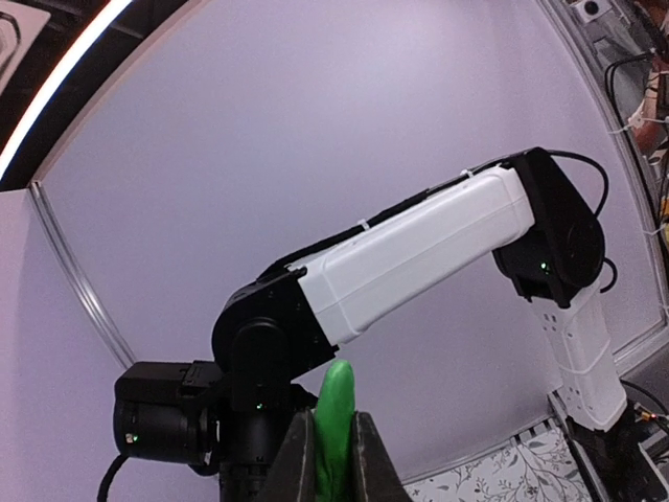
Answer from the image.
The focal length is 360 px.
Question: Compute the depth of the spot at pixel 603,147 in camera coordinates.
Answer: 17.2 inches

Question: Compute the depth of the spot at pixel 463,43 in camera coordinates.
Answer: 17.5 inches

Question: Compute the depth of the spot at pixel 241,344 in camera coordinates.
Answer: 7.3 inches

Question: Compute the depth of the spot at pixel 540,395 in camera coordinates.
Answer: 21.5 inches

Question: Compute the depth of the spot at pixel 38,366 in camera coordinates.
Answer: 19.0 inches

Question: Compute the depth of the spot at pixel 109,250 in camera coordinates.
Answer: 25.1 inches

